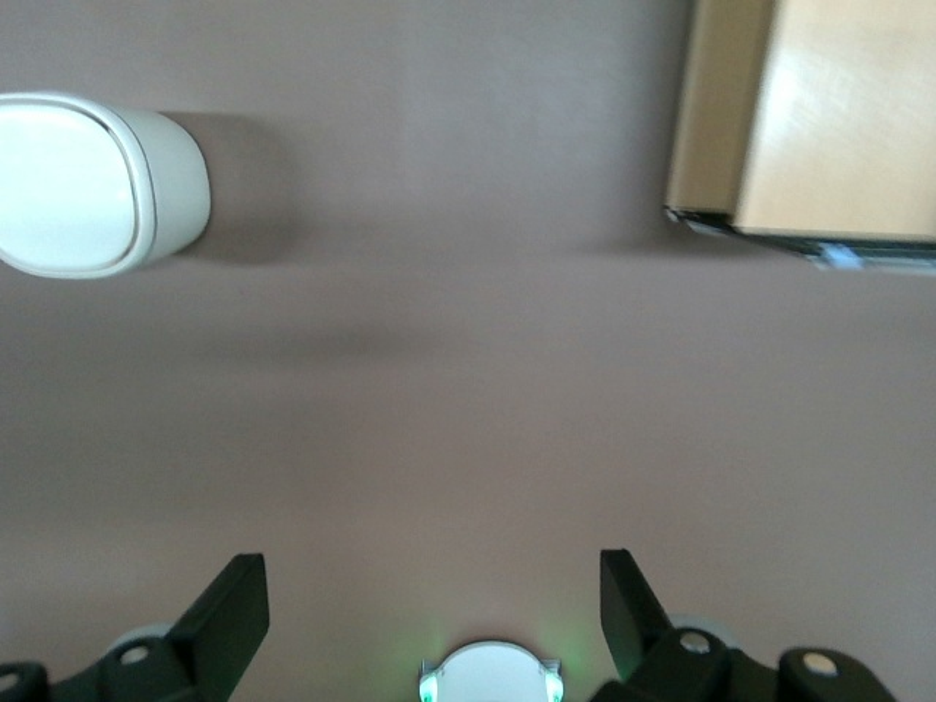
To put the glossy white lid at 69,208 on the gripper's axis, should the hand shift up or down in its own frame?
It's up.
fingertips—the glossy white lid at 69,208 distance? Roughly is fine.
0.41 metres in a straight line.
